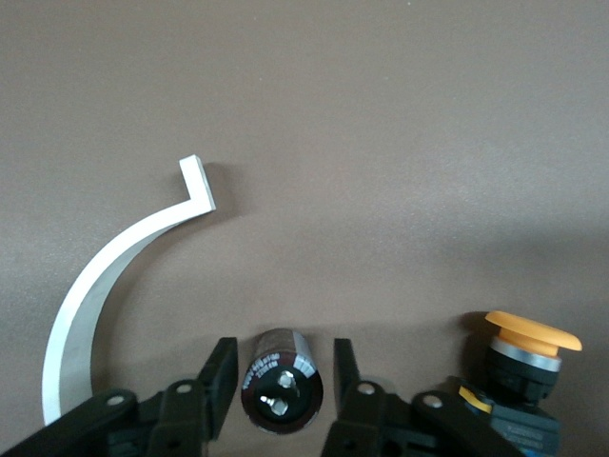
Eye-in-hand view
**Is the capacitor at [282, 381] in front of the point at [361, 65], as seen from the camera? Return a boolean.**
True

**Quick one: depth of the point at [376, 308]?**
18.0 centimeters

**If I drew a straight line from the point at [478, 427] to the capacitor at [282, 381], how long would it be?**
6.2 centimeters

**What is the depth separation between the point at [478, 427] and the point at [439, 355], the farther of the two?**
8.4 centimeters

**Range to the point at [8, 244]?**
16.9 centimeters

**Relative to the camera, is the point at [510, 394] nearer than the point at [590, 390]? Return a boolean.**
True

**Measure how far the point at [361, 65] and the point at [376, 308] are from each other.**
12.2 centimeters

